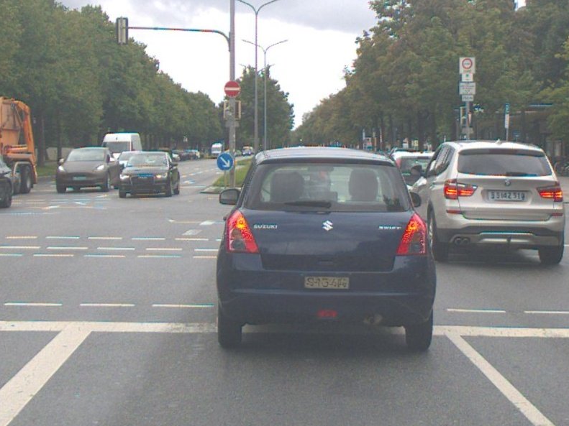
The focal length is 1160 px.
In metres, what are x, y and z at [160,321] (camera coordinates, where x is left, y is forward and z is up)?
(1.09, 10.36, -0.91)

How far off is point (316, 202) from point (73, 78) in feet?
230

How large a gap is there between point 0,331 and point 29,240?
9.44m

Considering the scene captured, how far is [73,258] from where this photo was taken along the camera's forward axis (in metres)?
15.8

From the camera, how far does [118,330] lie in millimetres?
9736

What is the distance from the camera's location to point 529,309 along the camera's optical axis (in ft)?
37.0

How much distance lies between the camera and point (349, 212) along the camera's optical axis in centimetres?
835

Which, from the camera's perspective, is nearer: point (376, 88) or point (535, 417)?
point (535, 417)

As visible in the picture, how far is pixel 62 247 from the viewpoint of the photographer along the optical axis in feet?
57.1

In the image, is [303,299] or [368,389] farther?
[303,299]

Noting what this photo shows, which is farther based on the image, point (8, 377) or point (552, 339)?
point (552, 339)

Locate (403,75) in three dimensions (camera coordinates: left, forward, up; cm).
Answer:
(-657, 6401, 725)

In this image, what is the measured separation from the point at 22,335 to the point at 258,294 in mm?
2256

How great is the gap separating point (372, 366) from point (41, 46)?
56.0 m

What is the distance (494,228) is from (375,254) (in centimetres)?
727

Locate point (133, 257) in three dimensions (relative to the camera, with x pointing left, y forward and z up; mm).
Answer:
(2059, 15936, -574)

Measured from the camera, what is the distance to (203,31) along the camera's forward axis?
140ft

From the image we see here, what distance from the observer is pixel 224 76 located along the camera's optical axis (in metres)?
42.6

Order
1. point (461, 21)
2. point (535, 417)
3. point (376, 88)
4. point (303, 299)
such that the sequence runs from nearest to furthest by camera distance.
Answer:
1. point (535, 417)
2. point (303, 299)
3. point (461, 21)
4. point (376, 88)

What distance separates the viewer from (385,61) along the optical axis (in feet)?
233

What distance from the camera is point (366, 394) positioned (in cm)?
769

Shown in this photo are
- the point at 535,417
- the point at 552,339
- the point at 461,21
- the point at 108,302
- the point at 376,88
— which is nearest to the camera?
the point at 535,417

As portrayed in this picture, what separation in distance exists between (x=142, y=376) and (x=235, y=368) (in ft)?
2.20
